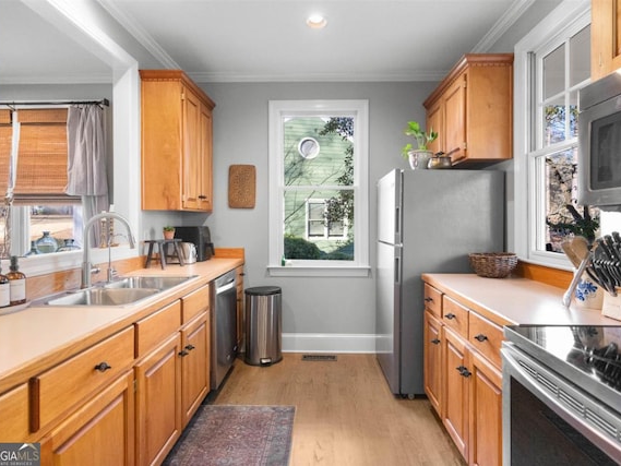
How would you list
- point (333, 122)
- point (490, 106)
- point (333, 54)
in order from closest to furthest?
1. point (490, 106)
2. point (333, 54)
3. point (333, 122)

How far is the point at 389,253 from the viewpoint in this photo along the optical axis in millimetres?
2897

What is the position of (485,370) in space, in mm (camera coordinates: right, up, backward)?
(727, -572, -1616)

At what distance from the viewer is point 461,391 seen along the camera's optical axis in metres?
1.91

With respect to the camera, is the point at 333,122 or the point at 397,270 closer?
the point at 397,270

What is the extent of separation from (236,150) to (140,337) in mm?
2445

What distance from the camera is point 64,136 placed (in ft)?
12.0

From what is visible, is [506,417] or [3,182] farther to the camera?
[3,182]

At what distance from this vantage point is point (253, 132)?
12.3ft

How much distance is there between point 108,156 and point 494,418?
362 cm

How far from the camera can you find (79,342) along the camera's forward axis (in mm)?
1207

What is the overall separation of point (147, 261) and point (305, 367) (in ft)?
5.06

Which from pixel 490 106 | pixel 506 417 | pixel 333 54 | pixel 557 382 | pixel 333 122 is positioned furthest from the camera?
pixel 333 122

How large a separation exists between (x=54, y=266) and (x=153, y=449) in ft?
3.34

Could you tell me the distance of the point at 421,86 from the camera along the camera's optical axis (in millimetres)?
3644

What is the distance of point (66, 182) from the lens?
144 inches

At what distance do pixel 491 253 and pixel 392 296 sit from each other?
0.72 meters

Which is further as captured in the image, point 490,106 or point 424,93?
point 424,93

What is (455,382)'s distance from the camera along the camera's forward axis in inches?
78.4

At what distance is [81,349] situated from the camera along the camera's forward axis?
123cm

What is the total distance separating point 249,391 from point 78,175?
2.38 meters

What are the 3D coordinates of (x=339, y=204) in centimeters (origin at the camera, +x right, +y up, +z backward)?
(29, 28, -382)

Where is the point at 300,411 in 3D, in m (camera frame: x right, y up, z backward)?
(-0.06, -1.16, -2.56)
